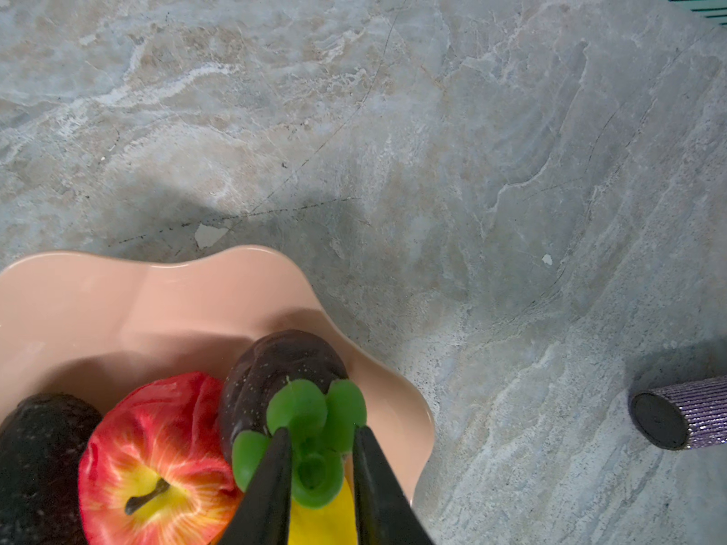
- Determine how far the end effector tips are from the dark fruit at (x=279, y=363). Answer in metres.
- about 0.033 meters
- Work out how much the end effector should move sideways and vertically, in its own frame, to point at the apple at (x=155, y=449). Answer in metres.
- left: 0.063 meters, down: 0.025 meters
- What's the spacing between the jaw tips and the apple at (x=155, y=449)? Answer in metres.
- about 0.070 meters
